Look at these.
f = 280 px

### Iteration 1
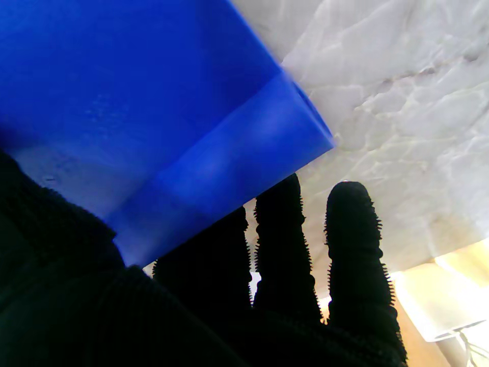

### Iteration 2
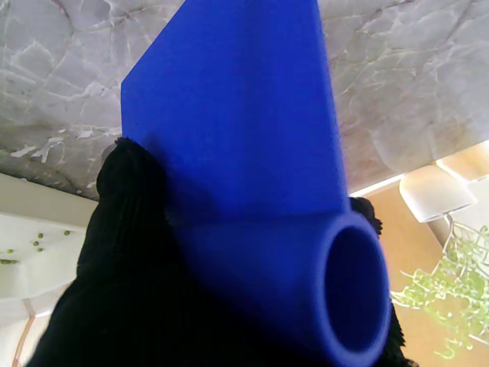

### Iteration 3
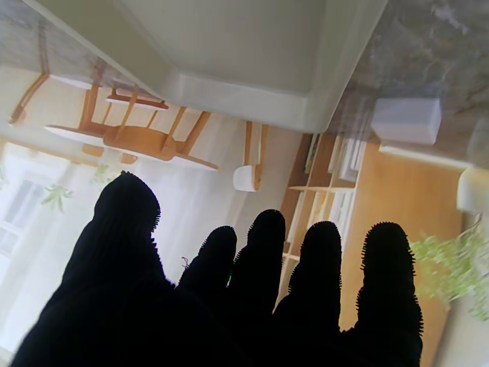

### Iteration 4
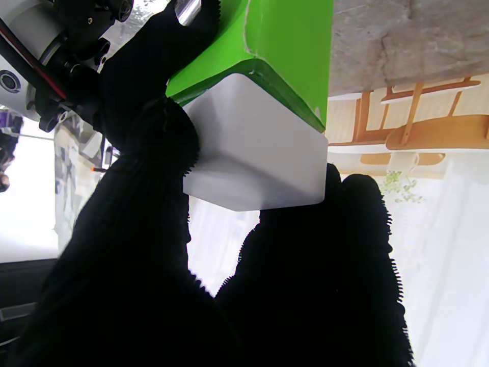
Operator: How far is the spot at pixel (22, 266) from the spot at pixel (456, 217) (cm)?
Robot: 427.1cm
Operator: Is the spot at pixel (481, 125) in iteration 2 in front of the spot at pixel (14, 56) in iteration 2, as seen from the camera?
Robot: no
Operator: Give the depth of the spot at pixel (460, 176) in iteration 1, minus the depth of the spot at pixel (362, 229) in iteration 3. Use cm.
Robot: -26.6cm
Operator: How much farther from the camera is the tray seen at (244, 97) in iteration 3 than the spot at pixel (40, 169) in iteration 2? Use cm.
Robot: 16.1cm
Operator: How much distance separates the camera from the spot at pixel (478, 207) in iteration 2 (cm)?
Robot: 34.7cm
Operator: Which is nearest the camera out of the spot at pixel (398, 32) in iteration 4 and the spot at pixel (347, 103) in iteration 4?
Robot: the spot at pixel (398, 32) in iteration 4
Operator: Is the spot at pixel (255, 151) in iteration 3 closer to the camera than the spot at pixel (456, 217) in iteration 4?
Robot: no
